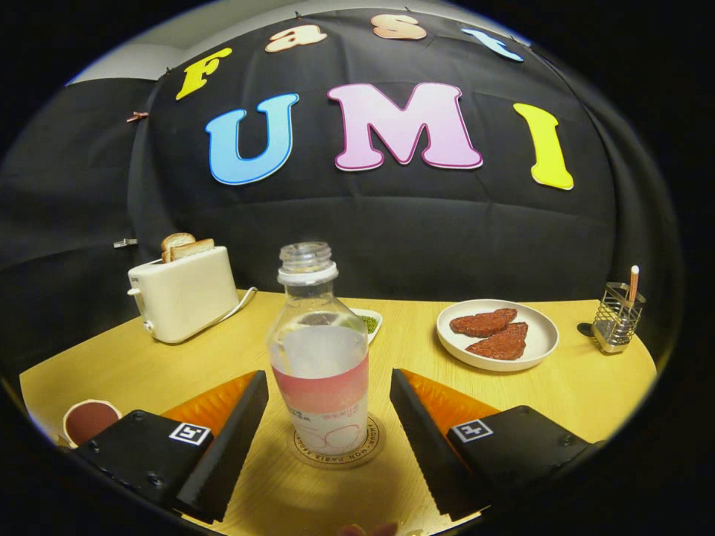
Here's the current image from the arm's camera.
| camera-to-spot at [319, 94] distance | 47.3 cm |
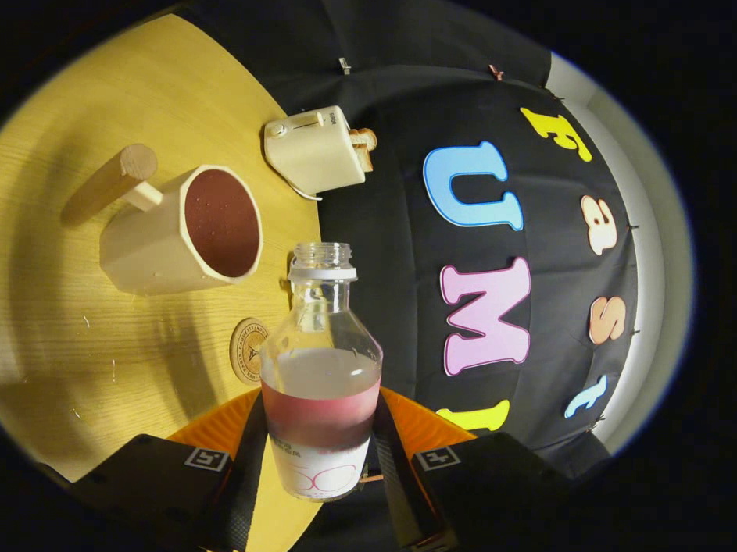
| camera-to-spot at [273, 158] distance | 37.6 cm |
